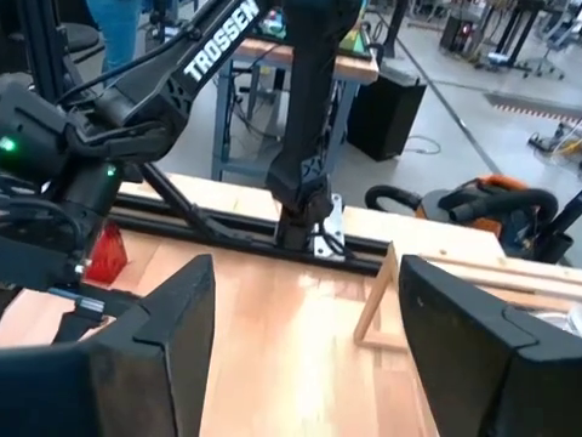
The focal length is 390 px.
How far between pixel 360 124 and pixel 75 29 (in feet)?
6.415

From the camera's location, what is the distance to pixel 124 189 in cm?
70.2

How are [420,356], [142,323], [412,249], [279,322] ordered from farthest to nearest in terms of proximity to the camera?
1. [279,322]
2. [412,249]
3. [420,356]
4. [142,323]

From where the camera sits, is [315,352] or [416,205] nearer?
[315,352]

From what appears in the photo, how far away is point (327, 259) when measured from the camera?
628 millimetres

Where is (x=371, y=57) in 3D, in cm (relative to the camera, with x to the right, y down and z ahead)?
(35.8, -71.8, 176.7)

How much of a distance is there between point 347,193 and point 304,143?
193.1 cm

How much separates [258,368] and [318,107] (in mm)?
327

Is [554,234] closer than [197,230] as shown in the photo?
No

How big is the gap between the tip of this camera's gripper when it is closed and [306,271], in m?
0.519

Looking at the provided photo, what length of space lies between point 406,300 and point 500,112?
15.667ft

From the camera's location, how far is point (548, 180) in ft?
10.024

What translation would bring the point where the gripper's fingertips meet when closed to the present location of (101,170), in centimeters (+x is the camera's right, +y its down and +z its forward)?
(-16.7, -5.9, 21.8)

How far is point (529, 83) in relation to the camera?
501.4 cm

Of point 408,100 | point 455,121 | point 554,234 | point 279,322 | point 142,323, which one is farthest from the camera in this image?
point 455,121

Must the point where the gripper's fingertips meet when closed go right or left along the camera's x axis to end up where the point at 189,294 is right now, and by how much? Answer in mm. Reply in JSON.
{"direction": "left", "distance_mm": 24}

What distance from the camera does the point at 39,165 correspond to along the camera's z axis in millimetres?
291

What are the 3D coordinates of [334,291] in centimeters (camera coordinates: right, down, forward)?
(6.4, 11.0, 59.8)

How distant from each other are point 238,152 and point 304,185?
161.2cm

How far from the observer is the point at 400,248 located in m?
0.436

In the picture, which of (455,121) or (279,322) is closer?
(279,322)

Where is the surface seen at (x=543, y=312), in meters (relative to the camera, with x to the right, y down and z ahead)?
(0.249, 0.093, 0.399)

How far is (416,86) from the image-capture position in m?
2.609

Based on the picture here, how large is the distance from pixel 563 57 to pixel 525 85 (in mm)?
895

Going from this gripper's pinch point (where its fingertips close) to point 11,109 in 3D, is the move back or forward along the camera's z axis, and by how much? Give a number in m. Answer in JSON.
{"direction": "forward", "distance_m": 0.156}

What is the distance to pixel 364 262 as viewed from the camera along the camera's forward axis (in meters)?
0.637

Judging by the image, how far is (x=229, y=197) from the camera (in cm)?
74.8
